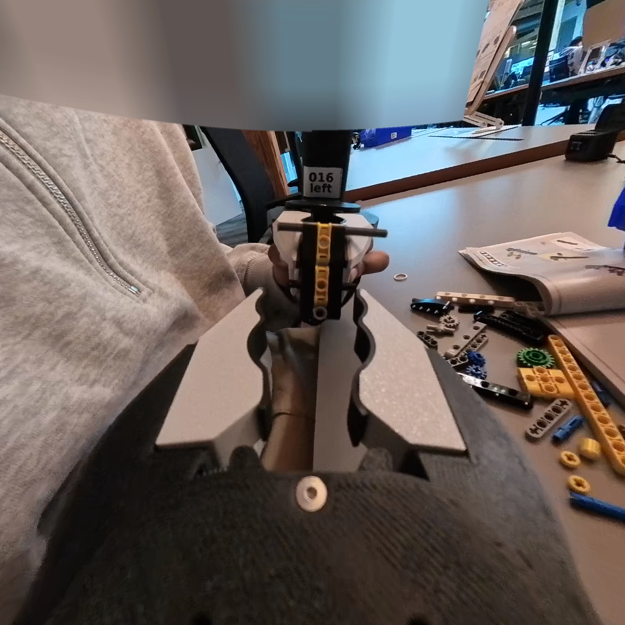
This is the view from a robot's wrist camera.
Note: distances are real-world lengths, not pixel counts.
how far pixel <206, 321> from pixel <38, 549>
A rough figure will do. Roughly 170 mm.
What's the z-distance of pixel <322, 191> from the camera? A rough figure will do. 272 mm.
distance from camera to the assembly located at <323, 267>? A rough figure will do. 148 mm.
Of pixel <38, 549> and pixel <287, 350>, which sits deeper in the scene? I'd go with pixel <287, 350>.
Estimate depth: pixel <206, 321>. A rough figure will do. 249 mm or so.
